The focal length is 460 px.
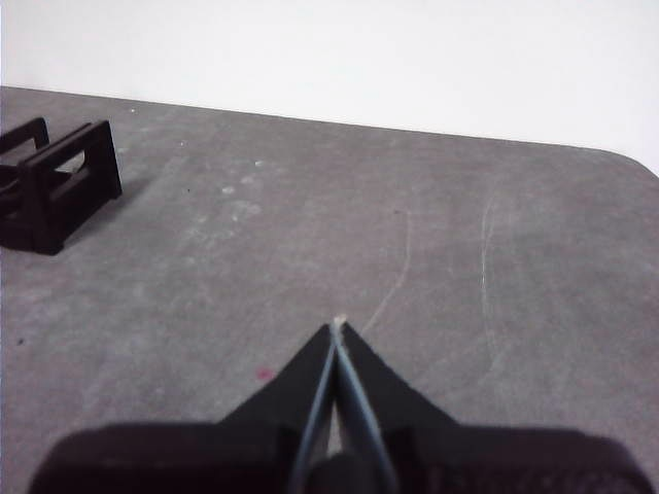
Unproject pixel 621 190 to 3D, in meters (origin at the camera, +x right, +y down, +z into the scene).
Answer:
(0.367, -0.071, 0.603)

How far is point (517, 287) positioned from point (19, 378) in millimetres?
370

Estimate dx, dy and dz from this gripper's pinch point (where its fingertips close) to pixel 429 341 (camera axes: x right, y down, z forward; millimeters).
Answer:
(67, 44, 204)

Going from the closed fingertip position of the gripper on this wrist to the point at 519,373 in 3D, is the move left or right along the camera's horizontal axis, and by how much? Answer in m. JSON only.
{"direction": "right", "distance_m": 0.124}

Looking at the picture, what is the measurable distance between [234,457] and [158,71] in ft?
2.554

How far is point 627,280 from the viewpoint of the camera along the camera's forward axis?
429 millimetres

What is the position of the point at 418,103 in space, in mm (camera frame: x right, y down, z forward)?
(125, -220, 718)

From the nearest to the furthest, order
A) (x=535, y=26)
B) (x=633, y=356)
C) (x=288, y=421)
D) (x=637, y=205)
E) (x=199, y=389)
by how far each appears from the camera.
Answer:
1. (x=288, y=421)
2. (x=199, y=389)
3. (x=633, y=356)
4. (x=637, y=205)
5. (x=535, y=26)

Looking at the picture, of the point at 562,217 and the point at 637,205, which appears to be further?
the point at 637,205

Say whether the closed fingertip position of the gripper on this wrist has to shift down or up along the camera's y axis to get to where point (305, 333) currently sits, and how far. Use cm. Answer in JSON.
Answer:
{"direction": "down", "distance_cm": 3.8}

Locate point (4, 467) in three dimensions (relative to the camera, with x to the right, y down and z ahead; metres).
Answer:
(-0.168, 0.112, 0.231)

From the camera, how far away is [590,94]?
2.259ft

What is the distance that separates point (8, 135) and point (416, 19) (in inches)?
20.48

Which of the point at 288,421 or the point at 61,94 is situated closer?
the point at 288,421

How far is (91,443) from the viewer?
5.4cm

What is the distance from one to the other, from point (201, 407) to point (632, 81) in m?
0.726

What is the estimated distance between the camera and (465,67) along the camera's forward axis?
2.245 ft

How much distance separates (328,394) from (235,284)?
27.9 centimetres

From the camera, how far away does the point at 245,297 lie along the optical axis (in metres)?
0.360

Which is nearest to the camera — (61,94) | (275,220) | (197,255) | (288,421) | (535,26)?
(288,421)

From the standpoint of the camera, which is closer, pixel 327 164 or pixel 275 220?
pixel 275 220

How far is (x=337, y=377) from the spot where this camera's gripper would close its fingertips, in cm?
2.2

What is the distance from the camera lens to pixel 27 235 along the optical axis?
0.376 meters

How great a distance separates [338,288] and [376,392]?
0.953 feet

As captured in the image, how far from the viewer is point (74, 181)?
1.363 feet

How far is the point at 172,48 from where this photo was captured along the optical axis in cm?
70.3

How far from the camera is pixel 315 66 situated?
70.0cm
